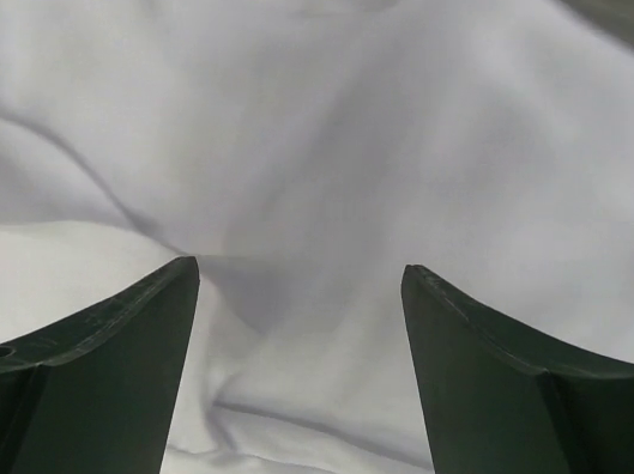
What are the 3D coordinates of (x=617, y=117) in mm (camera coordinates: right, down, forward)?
(101, -40, 157)

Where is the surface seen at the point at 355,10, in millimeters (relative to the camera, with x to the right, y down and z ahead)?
(13, -75, 152)

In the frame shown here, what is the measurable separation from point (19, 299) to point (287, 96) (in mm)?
129

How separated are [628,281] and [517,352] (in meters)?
0.12

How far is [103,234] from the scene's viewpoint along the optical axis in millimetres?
172

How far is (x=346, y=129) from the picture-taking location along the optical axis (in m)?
0.16

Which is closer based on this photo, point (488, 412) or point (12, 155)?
point (488, 412)

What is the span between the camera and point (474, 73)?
0.510 ft

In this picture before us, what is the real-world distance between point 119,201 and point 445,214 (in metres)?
0.12

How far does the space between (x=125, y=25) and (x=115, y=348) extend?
11.6 centimetres

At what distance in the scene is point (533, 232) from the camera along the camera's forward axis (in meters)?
0.17

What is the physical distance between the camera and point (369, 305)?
0.17m

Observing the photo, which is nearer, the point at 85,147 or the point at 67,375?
the point at 67,375

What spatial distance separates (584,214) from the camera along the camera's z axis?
164 mm

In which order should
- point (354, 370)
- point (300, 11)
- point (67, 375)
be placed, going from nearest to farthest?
1. point (67, 375)
2. point (300, 11)
3. point (354, 370)

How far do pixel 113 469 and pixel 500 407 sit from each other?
0.236 feet

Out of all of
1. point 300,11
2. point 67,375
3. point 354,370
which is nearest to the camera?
point 67,375

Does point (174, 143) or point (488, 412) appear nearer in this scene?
point (488, 412)

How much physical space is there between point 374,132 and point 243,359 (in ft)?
0.32

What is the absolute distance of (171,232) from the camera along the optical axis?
170mm

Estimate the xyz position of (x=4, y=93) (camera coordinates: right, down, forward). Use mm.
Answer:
(-112, -51, 161)

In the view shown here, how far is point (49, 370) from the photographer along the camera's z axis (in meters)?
0.07

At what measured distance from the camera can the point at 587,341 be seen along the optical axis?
17.4 centimetres
